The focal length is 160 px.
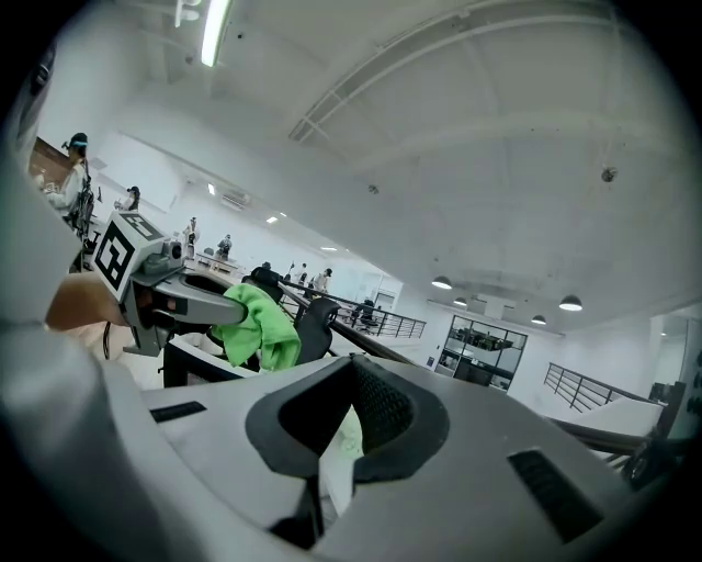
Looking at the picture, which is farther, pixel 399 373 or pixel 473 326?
pixel 473 326

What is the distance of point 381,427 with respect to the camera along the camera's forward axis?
0.226 feet

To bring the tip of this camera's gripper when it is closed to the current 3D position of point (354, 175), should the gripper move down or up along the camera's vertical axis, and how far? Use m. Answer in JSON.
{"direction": "up", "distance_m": 2.131}

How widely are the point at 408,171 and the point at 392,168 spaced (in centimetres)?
30.4

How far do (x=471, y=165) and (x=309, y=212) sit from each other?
292.6cm

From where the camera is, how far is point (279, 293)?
1.885m

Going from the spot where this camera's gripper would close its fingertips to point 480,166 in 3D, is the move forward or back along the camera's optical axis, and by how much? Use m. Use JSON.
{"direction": "forward", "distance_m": 1.751}

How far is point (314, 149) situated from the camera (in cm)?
269.9

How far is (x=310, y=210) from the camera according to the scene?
3.073 meters

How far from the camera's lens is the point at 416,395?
60 mm

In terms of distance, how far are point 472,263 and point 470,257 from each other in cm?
32.7

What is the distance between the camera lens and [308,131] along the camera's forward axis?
2.221 m

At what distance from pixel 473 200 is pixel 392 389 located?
3531mm

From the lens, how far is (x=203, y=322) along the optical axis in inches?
5.57

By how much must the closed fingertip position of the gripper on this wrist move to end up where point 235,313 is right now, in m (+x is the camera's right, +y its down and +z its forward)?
(-0.128, -0.010, 0.057)

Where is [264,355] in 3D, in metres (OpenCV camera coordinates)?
(-0.104, 0.094, 0.171)

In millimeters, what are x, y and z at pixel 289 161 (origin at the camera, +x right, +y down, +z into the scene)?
(-1172, -2088, 2581)

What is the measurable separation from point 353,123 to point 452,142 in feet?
4.963

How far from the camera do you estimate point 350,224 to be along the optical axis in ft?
11.624

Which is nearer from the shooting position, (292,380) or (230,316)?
(292,380)

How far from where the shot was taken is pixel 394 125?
1.892 m

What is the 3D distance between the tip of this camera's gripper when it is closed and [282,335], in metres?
0.089

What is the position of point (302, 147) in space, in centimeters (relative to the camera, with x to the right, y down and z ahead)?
(-95.6, -241.5, 259.6)

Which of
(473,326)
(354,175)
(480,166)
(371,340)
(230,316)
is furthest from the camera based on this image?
(473,326)

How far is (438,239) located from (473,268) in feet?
5.033

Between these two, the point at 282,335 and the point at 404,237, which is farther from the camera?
the point at 404,237

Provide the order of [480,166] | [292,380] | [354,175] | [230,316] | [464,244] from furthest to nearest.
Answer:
[464,244] → [354,175] → [480,166] → [230,316] → [292,380]
